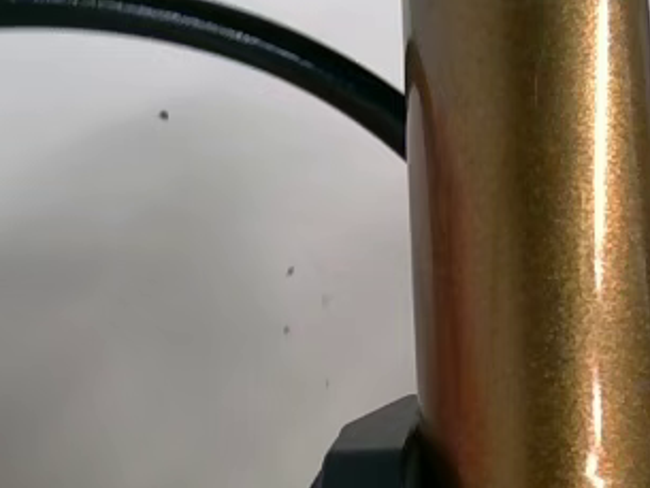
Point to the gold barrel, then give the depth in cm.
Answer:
[535,250], 7.2 cm

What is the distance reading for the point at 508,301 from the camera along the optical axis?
7.1 cm

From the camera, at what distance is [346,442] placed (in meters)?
0.076

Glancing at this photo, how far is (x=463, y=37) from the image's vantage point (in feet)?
0.264

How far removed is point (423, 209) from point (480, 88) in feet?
0.042

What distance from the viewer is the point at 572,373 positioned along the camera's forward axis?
0.068m

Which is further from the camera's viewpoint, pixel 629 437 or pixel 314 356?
pixel 314 356

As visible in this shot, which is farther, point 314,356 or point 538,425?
point 314,356

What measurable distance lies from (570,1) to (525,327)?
3.1 cm

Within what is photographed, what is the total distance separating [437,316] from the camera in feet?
0.251

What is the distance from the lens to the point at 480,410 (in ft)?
0.230

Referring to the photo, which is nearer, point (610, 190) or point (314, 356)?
point (610, 190)

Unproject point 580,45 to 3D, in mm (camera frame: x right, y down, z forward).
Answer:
(23, -18, 76)

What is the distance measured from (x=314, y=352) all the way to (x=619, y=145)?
174 mm

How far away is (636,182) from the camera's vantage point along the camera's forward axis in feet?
0.242

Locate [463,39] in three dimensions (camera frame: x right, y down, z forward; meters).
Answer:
(0.013, -0.019, 0.081)

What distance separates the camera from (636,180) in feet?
0.242
